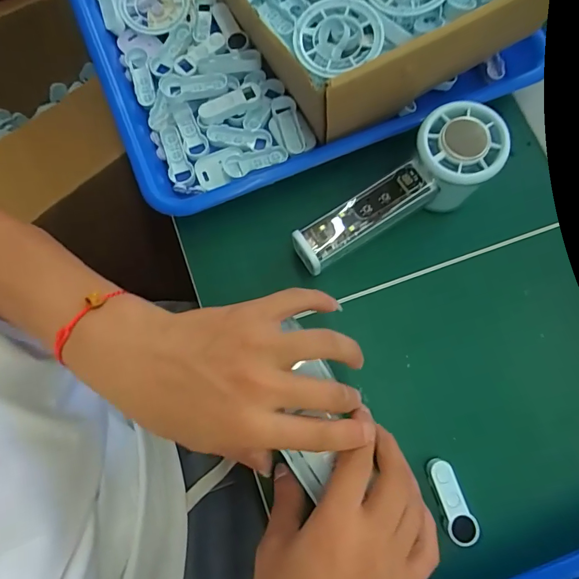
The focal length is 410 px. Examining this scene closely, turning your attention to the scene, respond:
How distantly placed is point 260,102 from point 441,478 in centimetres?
29.8

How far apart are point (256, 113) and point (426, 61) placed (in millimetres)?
129

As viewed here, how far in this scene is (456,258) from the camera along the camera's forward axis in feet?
1.00

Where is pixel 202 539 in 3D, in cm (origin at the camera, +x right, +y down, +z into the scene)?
(-7.2, 20.6, 33.7)

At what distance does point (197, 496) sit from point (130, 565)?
65 millimetres

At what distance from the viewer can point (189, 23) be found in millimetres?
342

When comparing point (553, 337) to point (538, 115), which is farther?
point (538, 115)

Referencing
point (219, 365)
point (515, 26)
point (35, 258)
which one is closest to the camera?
point (219, 365)

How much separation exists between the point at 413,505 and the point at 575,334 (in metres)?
0.18

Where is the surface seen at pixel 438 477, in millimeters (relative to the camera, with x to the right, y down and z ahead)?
(96, 121, 263)

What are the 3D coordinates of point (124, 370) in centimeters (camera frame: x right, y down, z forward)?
(-8.2, 4.0, 20.4)

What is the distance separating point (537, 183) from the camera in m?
0.32

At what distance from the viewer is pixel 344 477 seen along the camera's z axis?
8.68 inches

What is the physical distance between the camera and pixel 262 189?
29.2cm

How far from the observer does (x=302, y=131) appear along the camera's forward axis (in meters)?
0.32

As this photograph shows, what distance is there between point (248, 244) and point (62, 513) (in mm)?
203

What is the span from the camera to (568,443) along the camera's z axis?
281mm

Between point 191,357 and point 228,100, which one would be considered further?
point 228,100

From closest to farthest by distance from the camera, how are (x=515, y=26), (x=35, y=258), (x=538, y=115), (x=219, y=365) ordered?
(x=219, y=365) → (x=35, y=258) → (x=515, y=26) → (x=538, y=115)

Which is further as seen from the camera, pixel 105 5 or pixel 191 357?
pixel 105 5

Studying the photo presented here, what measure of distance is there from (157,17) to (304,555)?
1.330ft

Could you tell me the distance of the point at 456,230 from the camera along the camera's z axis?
0.31 m

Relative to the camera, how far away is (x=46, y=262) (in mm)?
240
